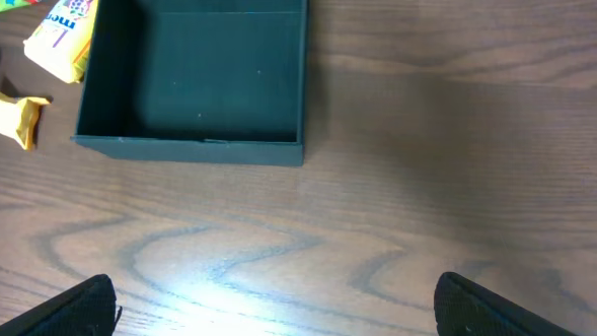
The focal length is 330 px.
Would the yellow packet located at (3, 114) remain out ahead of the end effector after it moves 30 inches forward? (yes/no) No.
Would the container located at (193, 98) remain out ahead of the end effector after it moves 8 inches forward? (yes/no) Yes.
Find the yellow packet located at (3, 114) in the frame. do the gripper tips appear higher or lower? Lower.
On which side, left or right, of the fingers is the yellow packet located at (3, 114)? left
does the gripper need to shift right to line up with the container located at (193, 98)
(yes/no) No.
